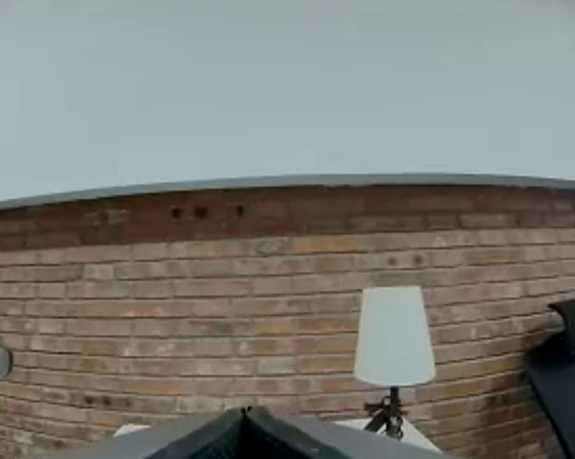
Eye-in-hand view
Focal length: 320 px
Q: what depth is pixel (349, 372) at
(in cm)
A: 86.5 centimetres
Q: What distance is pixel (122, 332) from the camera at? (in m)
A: 0.844 metres
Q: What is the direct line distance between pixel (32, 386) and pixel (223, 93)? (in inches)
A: 44.4 inches
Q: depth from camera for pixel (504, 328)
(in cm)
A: 91.6 centimetres
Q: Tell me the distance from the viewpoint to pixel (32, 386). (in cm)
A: 78.3 centimetres
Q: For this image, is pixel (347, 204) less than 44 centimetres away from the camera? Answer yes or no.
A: No
